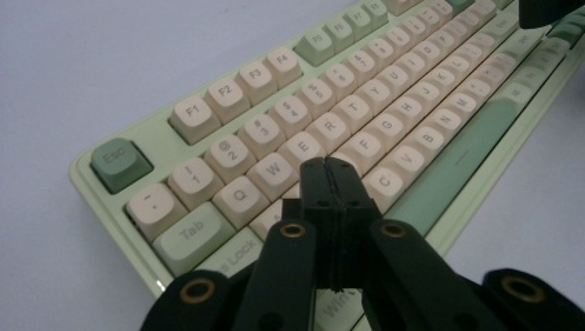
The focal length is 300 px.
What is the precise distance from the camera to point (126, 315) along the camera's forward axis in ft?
0.411

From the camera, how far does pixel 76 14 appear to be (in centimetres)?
23.1

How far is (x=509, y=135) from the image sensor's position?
0.164 m

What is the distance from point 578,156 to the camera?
190mm

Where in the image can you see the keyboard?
[358, 117]

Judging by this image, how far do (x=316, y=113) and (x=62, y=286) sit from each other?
14.0 cm

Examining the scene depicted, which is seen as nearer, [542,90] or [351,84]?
[351,84]

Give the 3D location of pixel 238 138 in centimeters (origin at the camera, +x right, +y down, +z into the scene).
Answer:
(-2.4, -1.2, 13.4)

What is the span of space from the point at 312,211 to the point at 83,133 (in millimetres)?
163

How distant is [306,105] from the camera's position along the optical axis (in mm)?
154

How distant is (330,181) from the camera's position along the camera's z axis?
8.5 cm

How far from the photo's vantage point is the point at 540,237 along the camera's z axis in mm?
157

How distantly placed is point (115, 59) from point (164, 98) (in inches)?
2.13

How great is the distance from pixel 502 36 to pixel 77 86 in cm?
28.8

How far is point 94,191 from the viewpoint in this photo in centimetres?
12.3

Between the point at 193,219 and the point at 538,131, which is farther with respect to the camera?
the point at 538,131

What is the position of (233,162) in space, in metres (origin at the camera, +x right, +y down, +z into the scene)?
(-0.025, -0.001, 0.130)

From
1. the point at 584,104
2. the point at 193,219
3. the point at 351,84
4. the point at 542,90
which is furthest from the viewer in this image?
the point at 584,104
